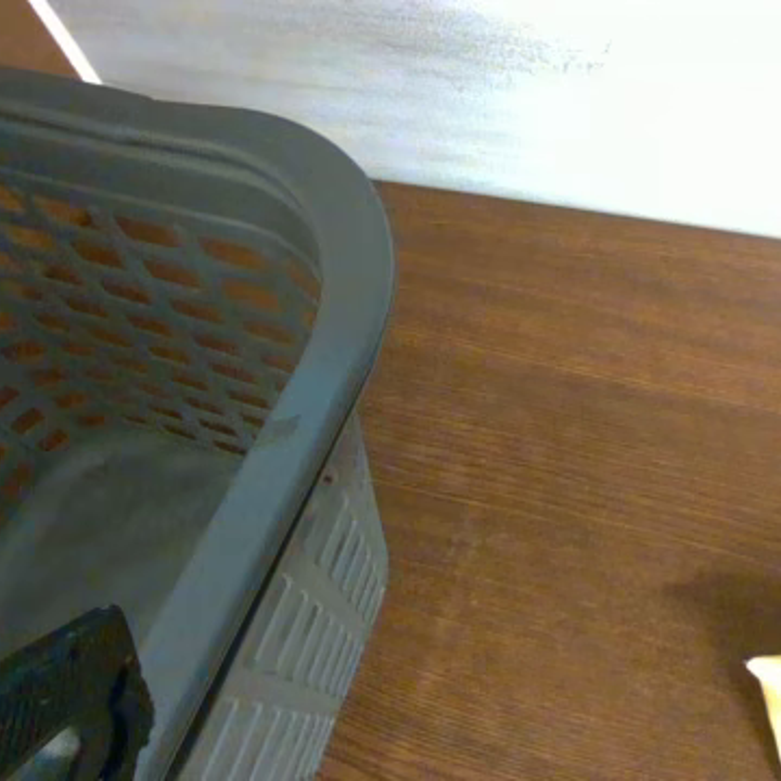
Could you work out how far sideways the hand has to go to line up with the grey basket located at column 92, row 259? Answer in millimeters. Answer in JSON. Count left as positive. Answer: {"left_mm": 169}
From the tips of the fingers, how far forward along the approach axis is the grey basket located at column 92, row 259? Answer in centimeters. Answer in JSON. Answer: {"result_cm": 22.3}
